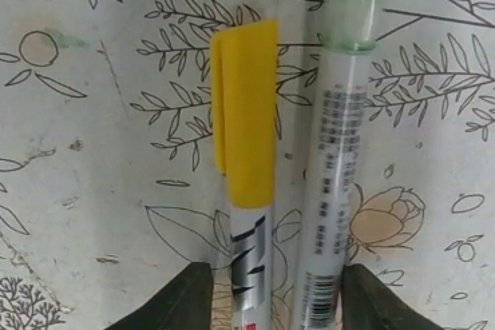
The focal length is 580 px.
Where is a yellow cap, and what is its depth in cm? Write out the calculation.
Location: (244, 46)
Endpoints: (244, 26), (244, 207)
Span in the image = 207 - 26 = 181 px
Physical span: about 4.0 cm
Depth = focal length * physical span / span in the image = 580 * 4.0 / 181 = 12.8 cm
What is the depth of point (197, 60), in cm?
13.0
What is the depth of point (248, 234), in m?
0.137
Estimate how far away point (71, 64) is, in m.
0.129
